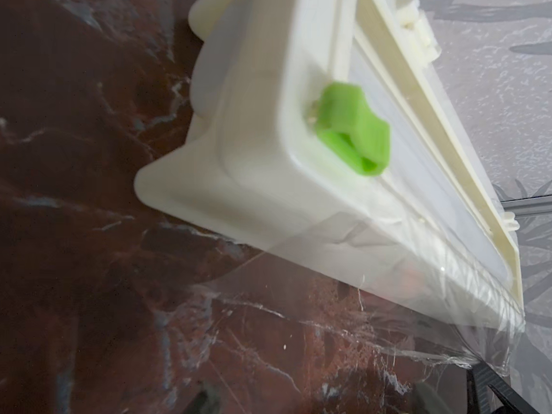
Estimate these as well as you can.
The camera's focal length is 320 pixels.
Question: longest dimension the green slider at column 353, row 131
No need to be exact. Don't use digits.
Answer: Two centimetres

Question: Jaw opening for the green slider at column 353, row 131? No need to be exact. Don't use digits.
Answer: One centimetre

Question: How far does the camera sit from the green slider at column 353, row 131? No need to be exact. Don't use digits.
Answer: Seven centimetres

